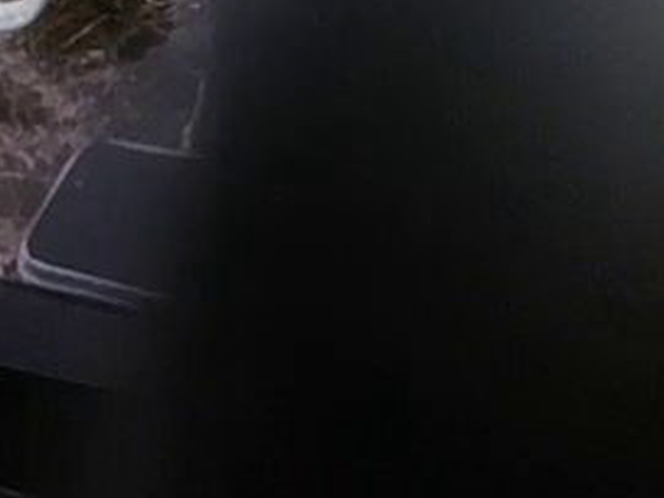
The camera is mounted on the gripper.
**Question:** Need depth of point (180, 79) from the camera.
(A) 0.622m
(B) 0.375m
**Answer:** B

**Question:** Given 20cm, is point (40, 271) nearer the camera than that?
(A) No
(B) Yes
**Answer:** A

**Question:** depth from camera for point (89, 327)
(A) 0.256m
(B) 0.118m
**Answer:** A

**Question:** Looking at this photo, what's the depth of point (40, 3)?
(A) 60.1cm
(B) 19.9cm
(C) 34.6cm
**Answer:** C

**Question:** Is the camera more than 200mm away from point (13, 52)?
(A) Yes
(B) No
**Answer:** A

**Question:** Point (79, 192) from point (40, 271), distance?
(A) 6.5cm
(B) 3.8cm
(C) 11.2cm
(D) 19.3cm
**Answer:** B

